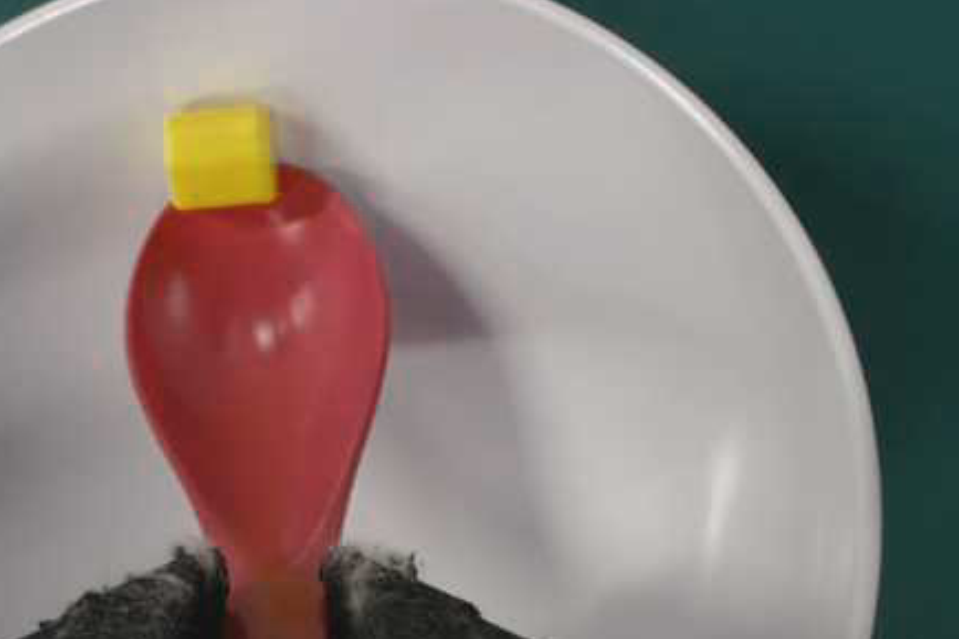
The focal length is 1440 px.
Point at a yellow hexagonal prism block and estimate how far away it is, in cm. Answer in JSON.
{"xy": [219, 155], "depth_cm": 19.6}
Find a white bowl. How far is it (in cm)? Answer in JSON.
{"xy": [637, 379], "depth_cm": 20.7}
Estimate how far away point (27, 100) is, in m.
0.20
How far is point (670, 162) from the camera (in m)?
0.18
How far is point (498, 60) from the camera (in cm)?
18.7
